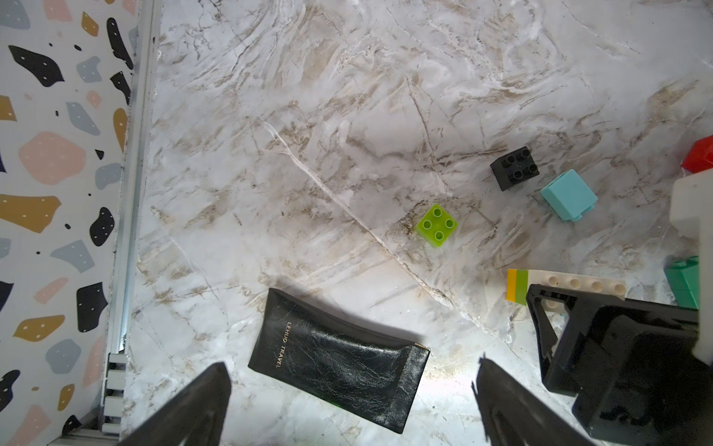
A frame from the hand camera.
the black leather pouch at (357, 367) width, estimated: 0.079 meters
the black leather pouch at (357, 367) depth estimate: 0.253 meters
